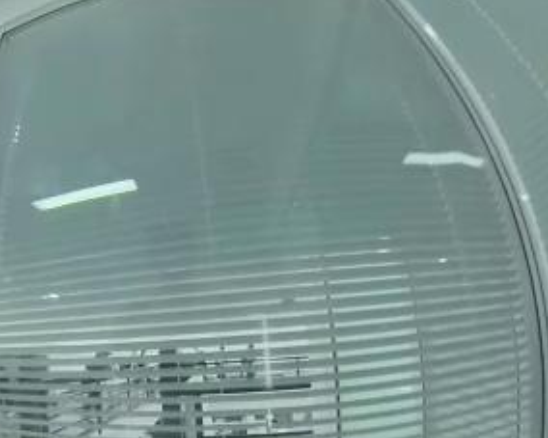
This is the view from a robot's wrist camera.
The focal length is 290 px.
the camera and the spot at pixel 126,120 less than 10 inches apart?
Nope.
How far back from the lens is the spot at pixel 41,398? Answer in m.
0.319 meters.
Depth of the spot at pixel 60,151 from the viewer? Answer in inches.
21.2 inches.
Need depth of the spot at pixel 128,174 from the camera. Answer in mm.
527 millimeters.
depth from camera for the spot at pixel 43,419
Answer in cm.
30.3 centimeters.
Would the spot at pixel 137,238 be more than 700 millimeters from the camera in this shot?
Nope.
